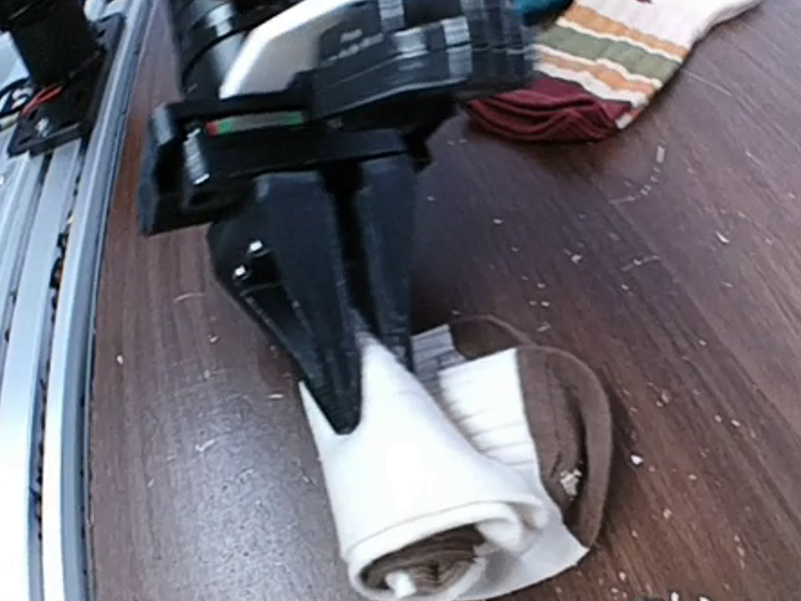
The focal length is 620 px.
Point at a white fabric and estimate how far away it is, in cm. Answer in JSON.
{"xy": [423, 471], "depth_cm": 15.7}
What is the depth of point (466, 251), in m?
0.26
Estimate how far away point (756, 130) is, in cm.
30.7
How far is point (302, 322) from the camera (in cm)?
17.7
